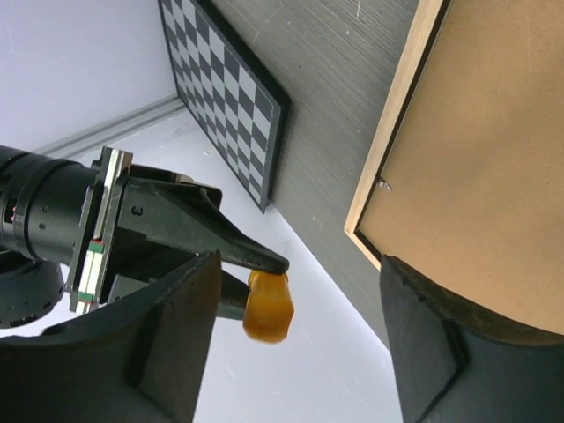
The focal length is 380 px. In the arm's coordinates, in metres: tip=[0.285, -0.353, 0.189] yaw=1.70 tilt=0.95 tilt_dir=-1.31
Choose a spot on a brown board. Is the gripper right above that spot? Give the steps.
Brown board: at (525, 204)
Spot straight below the gripper: (542, 102)
Offset right in the image ≈ 0.027 m, after correcting for the viewing angle (in raw pixels, the point is left of the landing spot)
Offset up in the image ≈ -0.064 m
Image right, in the arm's axes = (cos(yaw), sin(yaw)) = (cos(1.70), sin(1.70)) = (-0.129, 0.992)
Image up, in the arm's axes = (-sin(yaw), cos(yaw)) = (-0.992, -0.129)
Move = offset right · image right + offset up · image up = 0.027 · (-0.129, 0.992) + (-0.064) · (-0.992, -0.129) = (0.060, 0.035) m
Target = tip + move = (0.285, -0.353) + (0.060, 0.035) = (0.345, -0.318) m
Distance to move = √(0.060² + 0.035²) = 0.069 m
Lined up (within 0.02 m)? 0.069 ≥ 0.02, so no
